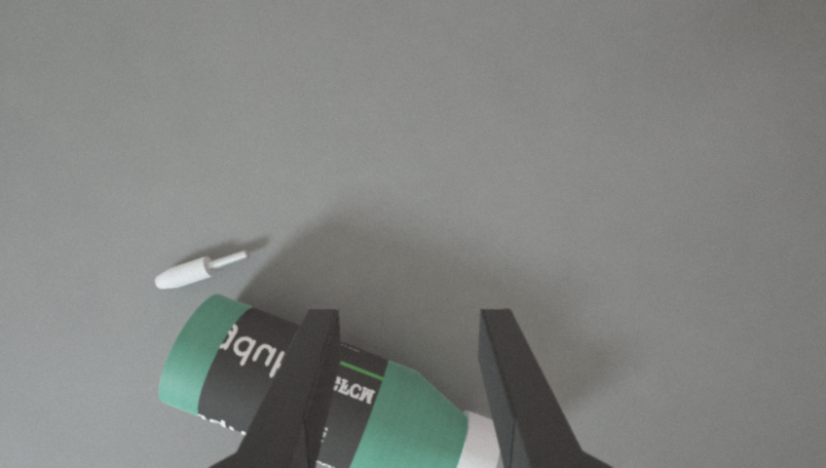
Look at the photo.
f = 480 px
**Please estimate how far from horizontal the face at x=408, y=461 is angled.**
21°

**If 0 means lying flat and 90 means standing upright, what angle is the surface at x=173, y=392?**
19°

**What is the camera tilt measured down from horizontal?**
81°

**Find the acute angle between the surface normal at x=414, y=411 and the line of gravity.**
51°

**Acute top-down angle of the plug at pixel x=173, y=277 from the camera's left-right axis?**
18°

